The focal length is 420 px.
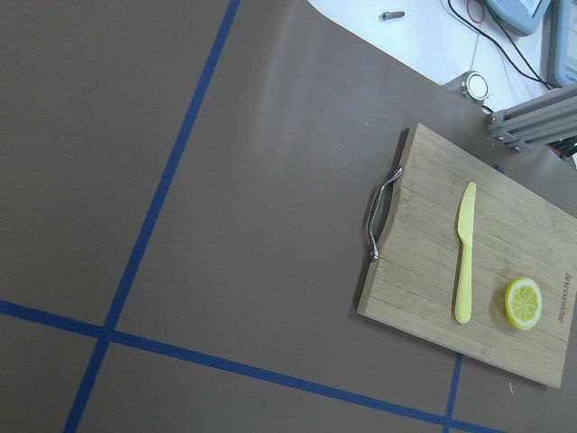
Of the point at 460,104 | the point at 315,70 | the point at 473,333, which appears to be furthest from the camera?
the point at 460,104

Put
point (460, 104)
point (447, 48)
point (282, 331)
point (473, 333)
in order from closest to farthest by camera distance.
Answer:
point (282, 331), point (473, 333), point (460, 104), point (447, 48)

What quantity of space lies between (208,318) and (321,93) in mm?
273

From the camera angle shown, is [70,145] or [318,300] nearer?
[70,145]

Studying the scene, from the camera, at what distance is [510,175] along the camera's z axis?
575mm

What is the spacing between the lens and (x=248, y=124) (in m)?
0.435

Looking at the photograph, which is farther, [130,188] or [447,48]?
[447,48]

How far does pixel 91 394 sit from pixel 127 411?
0.113ft

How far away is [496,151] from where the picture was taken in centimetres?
56.9

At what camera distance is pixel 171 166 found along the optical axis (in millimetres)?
401

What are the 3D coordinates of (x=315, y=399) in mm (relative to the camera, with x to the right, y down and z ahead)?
(28, 187, 435)

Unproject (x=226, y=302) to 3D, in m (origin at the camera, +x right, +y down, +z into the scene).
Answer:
(-0.061, 0.081, 0.408)

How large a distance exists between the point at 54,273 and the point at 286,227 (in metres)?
0.217

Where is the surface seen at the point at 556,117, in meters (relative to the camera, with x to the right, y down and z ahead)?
(0.319, -0.121, 0.497)

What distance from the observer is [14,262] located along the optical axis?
343 millimetres

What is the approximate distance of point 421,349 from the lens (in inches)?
19.44

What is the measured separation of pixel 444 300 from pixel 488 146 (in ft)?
0.731

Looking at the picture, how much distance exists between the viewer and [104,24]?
389 millimetres

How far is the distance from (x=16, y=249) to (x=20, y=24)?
0.195 meters

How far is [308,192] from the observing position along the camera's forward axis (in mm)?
455

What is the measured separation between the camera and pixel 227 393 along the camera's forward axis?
0.400m

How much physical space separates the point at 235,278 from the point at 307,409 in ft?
0.512

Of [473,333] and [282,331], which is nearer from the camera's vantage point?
[282,331]
